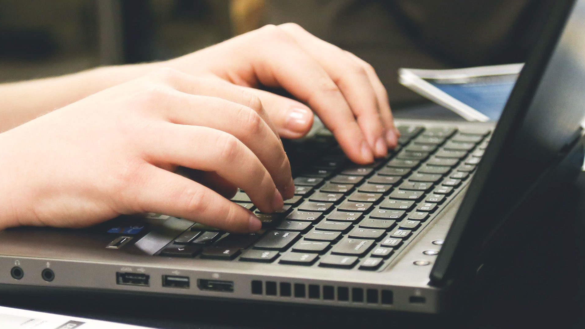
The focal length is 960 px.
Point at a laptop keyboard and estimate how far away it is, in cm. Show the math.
Position in the image: (349, 204)
Edges: (161, 255), (488, 142)
Apparent size = sqrt((488 - 161)^2 + (255 - 142)^2) = 346 px
Real size: about 20.2 cm
Depth = focal length * real size / apparent size = 960 * 20.2 / 346 = 56.0 cm
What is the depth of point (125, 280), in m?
0.471
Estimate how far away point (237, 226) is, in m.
0.500
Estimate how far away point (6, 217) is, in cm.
53.0
